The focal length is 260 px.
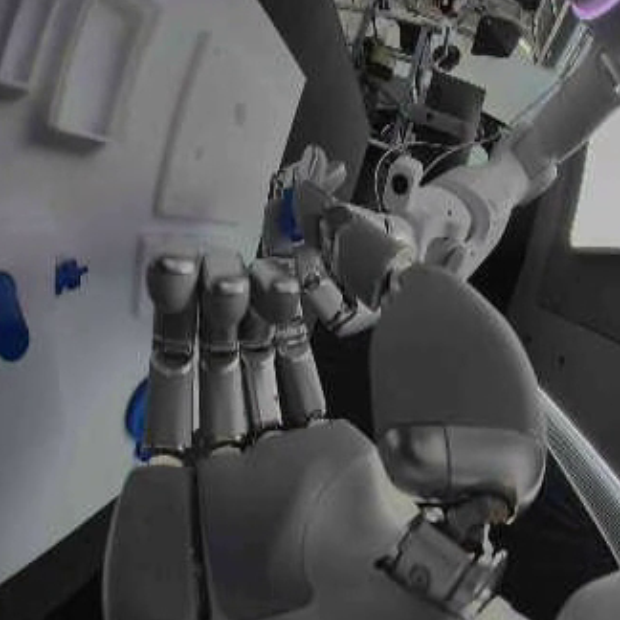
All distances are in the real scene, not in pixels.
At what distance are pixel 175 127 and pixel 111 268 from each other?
0.09 meters

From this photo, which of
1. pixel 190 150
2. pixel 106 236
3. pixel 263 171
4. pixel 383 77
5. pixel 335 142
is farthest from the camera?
pixel 383 77

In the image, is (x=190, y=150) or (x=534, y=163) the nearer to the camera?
(x=190, y=150)

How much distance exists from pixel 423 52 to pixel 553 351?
8.713 feet

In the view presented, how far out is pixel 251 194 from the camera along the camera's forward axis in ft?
0.87

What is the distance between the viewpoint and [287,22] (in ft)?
0.64

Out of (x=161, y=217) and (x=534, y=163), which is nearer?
(x=161, y=217)

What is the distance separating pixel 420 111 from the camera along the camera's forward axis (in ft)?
3.36

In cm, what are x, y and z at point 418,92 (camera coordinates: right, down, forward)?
(58.2, -93.8, 111.0)

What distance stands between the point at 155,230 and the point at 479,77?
3.36 meters

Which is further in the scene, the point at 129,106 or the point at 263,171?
the point at 263,171

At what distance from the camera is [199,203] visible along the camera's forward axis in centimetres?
19.7

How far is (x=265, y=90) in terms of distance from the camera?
209 mm

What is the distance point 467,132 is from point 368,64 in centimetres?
59.1

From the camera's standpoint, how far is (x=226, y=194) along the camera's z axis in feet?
0.74

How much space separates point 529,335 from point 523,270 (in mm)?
792

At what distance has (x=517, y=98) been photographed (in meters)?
1.84

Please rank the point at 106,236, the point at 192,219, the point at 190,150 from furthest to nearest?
the point at 192,219 > the point at 190,150 > the point at 106,236

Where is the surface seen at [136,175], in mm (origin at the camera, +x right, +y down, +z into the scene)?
(-116, -68, 139)

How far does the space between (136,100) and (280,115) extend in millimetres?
169

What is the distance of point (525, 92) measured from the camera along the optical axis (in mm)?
1770

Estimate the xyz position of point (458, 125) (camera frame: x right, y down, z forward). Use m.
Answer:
(0.694, -0.683, 0.947)

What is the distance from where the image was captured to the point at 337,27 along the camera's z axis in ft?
0.89
